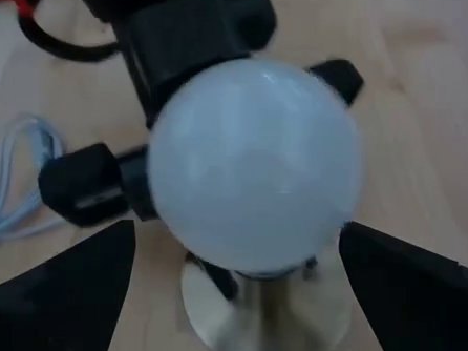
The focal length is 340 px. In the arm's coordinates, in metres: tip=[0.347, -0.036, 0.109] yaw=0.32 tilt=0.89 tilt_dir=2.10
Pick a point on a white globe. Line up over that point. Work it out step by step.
White globe: at (253, 179)
Going straight down, the gripper lands at: (235, 233)
Error right in the picture ≈ 0.009 m
Error up in the picture ≈ 0.008 m
Picture right, in the arm's axes = (cos(yaw), sin(yaw)) = (cos(0.32), sin(0.32)) = (0.949, 0.315)
Picture up, in the arm's axes = (-sin(yaw), cos(yaw)) = (-0.315, 0.949)
Move = error right × picture right + error up × picture up = 0.009 × (0.949, 0.315) + 0.008 × (-0.315, 0.949) = (0.006, 0.010) m
New position = tip + move = (0.347, -0.036) + (0.006, 0.010) = (0.353, -0.026) m
Distance to move = √(0.006² + 0.010²) = 0.012 m
Lined up before the move (within 0.02 m)? 0.012 < 0.02, so yes
